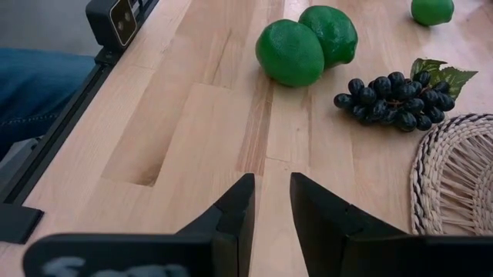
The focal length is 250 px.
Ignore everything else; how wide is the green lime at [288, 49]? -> Maybe 6.4 centimetres.
